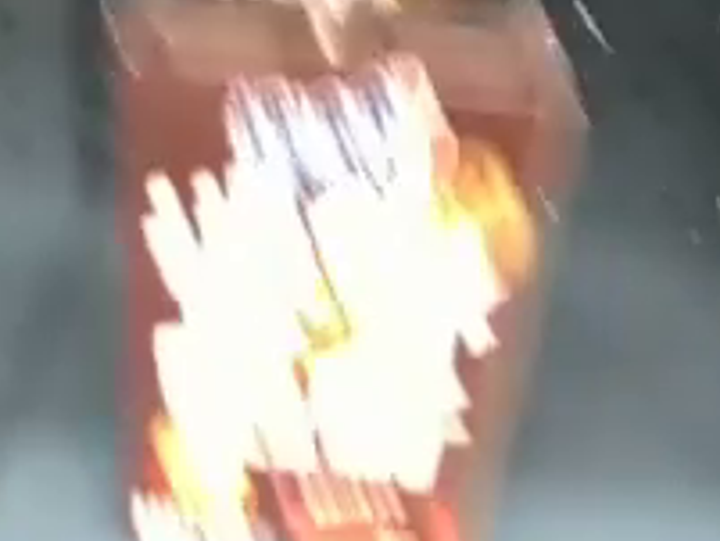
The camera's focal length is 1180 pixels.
estimated depth of the blurred brown carton @ (334, 266): 26 centimetres
range to the spot at pixel (596, 352): 44 centimetres
farther target (the spot at pixel (632, 170), the spot at pixel (223, 385)): the spot at pixel (632, 170)
the spot at pixel (456, 385) depth estimate: 28 centimetres
the spot at pixel (313, 98) camera distance: 24 centimetres
